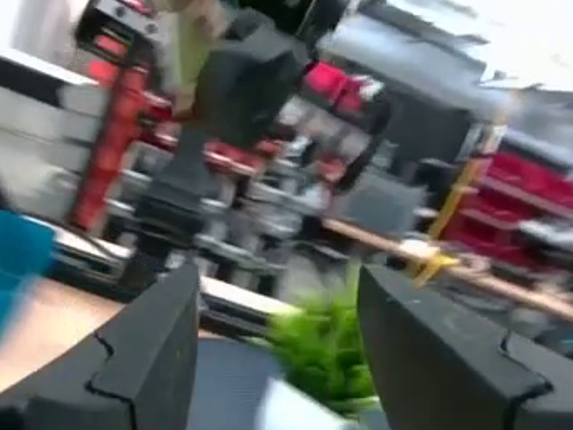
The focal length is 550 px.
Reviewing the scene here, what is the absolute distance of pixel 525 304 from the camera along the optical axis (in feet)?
8.54

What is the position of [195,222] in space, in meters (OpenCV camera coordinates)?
(-0.108, 0.009, 0.639)

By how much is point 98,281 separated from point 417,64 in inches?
176.79

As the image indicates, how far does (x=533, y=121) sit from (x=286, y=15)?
4892 mm

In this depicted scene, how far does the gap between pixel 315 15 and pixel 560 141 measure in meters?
4.97

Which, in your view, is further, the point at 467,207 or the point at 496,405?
the point at 467,207

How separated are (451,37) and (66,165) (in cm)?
337.9

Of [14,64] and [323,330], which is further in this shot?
[14,64]

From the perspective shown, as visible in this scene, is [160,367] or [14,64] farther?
[14,64]

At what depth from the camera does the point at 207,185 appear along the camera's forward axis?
63.0cm

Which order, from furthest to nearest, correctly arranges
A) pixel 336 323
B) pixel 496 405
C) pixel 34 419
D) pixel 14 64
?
pixel 14 64 > pixel 336 323 > pixel 496 405 > pixel 34 419

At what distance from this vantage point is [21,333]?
502 millimetres

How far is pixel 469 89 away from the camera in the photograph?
4.71 m

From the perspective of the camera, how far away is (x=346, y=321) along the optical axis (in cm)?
45.3

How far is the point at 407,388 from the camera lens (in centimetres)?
8.8

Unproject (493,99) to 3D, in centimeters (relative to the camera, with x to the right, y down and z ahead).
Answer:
(170.3, -96.3, 469.8)

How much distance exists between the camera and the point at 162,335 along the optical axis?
7.3 centimetres

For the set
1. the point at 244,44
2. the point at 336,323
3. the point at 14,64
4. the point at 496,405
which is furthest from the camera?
the point at 14,64

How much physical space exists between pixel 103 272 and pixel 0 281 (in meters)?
0.12

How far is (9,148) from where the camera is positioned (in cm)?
368.8

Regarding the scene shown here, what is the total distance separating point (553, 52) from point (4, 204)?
15.441ft

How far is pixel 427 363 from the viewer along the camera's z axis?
0.08m

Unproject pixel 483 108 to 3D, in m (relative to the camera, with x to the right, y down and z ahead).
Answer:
(1.625, -0.896, 4.709)
